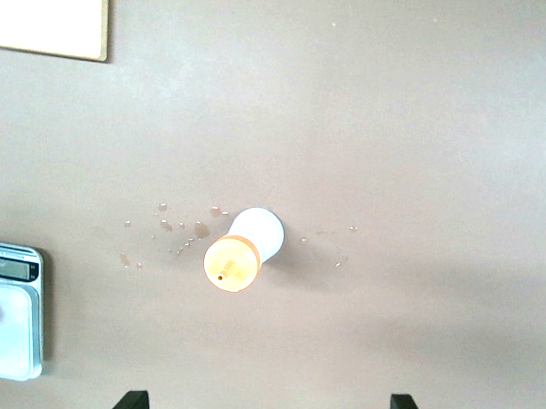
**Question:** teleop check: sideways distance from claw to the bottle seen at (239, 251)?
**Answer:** Roughly 0.046 meters to the left.

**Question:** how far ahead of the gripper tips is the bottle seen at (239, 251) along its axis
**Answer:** I'd say 0.240 meters.

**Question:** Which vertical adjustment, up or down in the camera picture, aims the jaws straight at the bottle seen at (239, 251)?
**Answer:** I'd say up.

